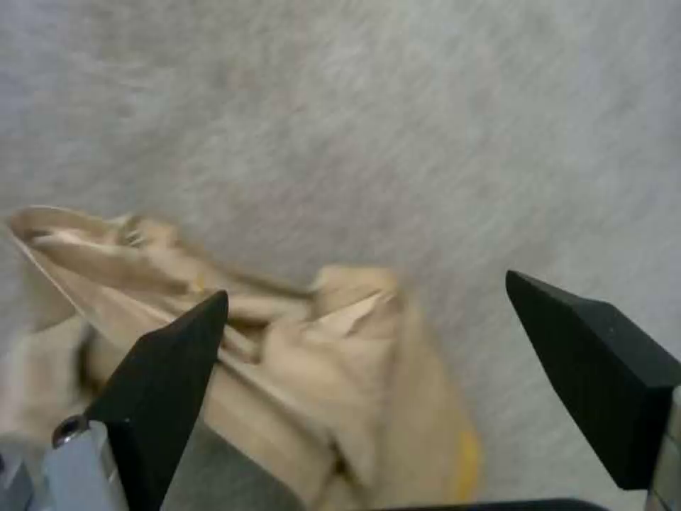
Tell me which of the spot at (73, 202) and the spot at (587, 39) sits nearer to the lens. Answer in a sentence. Looking at the spot at (73, 202) and the spot at (587, 39), what sits nearer the lens is the spot at (73, 202).
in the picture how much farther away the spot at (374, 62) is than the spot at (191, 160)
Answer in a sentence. The distance from the camera to the spot at (374, 62) minus the distance to the spot at (191, 160) comes out to 40 mm.
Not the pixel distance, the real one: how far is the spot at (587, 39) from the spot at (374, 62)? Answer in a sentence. In the real scene, the spot at (587, 39) and the spot at (374, 62) are separated by 176 mm, point to point.
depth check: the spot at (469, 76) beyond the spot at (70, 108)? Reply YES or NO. YES.
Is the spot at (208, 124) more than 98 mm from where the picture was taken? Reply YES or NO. YES.
